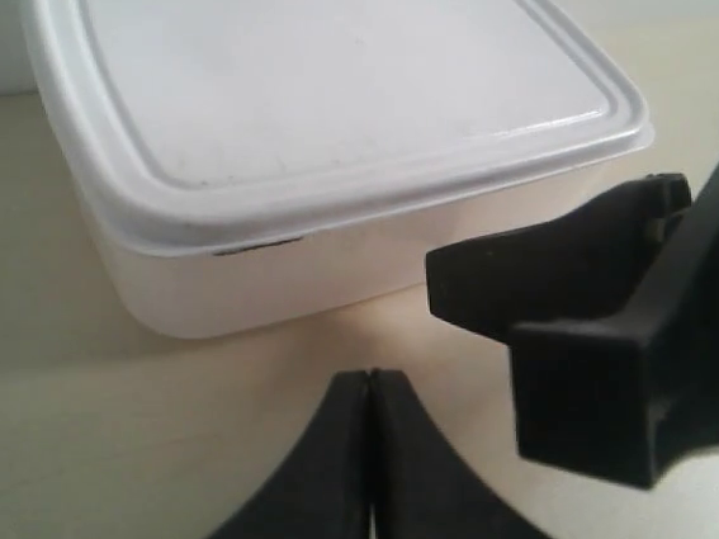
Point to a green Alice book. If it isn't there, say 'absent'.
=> absent
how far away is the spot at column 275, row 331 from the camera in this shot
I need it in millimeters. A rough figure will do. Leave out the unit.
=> 205
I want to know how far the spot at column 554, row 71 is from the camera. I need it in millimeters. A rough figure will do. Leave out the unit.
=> 222
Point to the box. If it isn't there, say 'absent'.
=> column 327, row 140
